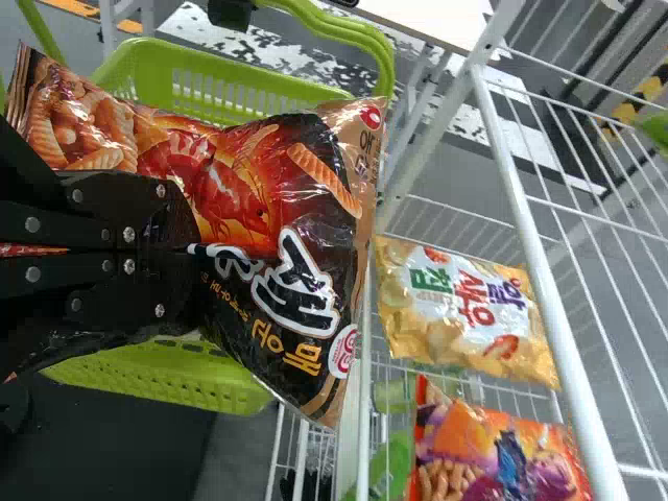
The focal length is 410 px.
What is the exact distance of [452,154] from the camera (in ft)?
6.517

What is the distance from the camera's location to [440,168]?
1903 millimetres

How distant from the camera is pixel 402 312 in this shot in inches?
18.10

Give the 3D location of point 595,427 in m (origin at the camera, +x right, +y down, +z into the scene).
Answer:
(0.107, 0.075, 0.169)

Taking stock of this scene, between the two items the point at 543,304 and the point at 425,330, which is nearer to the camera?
the point at 543,304

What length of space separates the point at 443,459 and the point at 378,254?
0.801 ft

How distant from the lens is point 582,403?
176 millimetres

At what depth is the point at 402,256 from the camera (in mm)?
518

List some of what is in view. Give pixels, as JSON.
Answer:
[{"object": "green basket", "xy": [198, 90]}]

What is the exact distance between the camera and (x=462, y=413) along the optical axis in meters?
0.413

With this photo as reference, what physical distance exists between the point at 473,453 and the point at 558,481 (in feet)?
0.280

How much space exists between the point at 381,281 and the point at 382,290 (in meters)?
0.013

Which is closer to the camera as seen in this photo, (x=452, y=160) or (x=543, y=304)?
(x=543, y=304)

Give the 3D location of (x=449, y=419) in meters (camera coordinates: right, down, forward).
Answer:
(0.111, 0.172, 0.410)

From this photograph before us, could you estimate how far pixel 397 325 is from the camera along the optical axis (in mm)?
458

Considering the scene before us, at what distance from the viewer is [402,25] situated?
1097 mm

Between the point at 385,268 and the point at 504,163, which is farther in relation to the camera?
the point at 385,268
